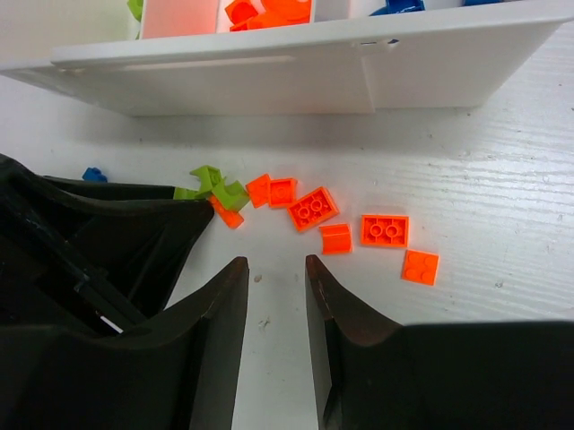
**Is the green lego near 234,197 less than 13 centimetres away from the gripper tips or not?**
Yes

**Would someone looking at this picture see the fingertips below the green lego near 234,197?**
Yes

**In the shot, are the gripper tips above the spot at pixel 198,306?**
Yes

